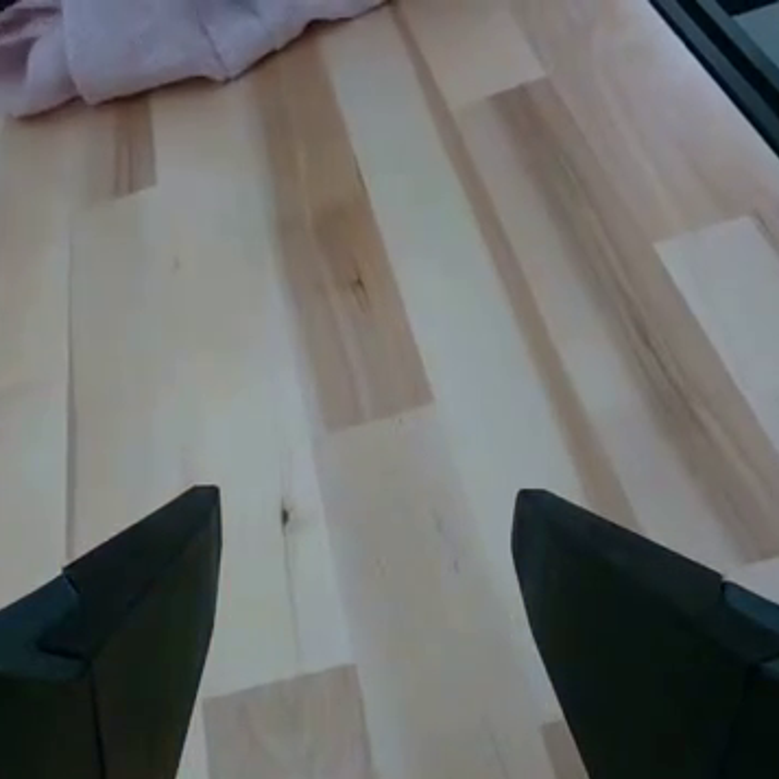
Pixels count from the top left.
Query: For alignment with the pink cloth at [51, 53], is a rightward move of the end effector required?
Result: no
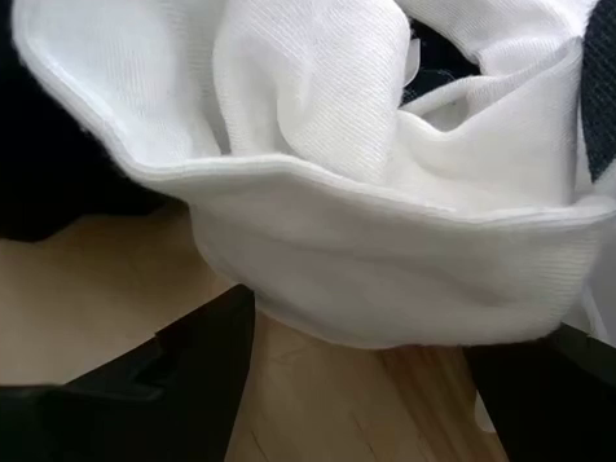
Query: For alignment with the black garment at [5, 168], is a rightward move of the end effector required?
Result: no
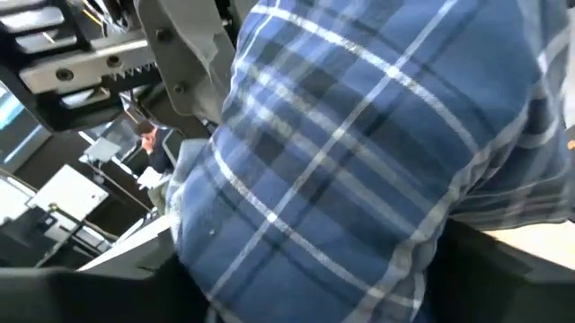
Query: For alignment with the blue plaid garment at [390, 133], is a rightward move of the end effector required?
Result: yes
